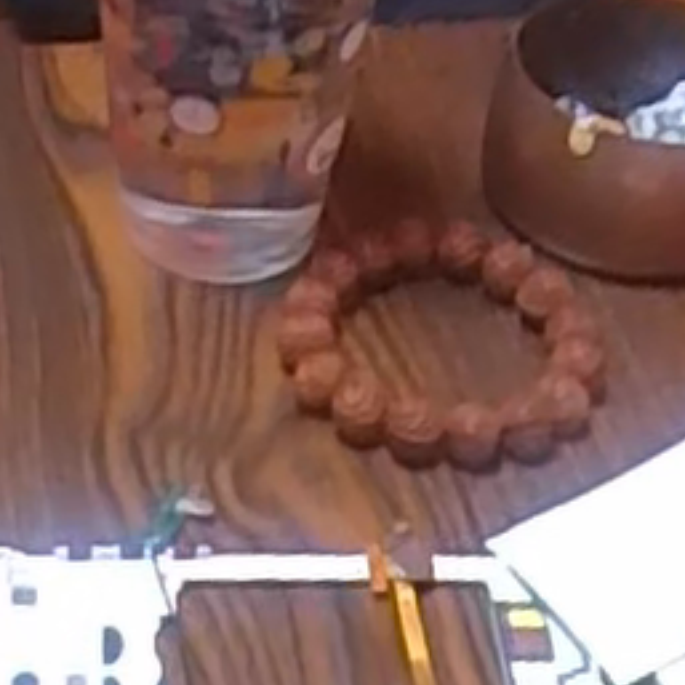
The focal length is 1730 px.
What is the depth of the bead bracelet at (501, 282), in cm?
47.0
